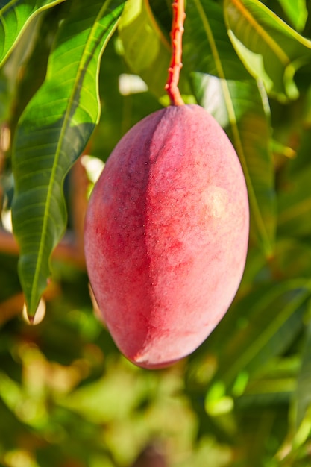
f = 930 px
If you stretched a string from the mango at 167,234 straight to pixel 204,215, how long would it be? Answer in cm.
Approximately 2.0cm.

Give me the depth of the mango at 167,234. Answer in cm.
I'd say 44.2cm.

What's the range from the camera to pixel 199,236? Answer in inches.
17.4in from the camera.

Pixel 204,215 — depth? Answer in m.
Roughly 0.443m.

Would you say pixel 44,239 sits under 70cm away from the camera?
yes

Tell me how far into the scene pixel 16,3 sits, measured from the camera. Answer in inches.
Somewhere near 18.5in.

